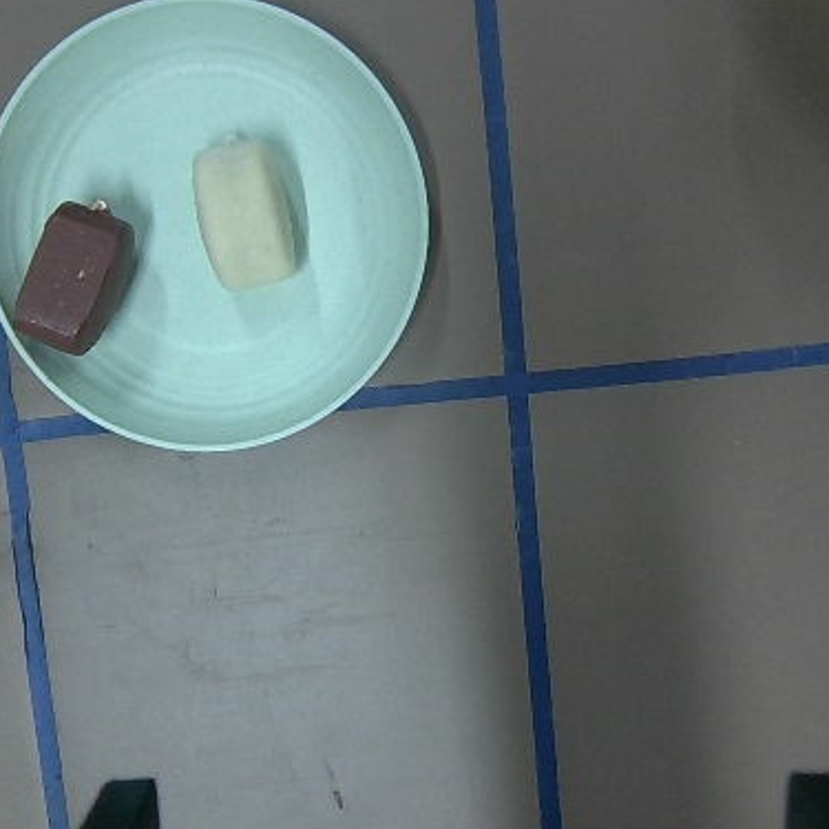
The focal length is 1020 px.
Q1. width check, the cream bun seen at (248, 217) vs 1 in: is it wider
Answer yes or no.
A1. yes

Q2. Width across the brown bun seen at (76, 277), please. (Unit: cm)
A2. I'd estimate 4.1 cm.

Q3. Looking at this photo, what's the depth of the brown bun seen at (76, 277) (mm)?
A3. About 435 mm from the camera.

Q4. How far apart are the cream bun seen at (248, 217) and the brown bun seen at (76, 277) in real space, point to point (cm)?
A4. It's about 7.8 cm.

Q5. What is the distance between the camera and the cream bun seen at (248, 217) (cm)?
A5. It's about 43.3 cm away.

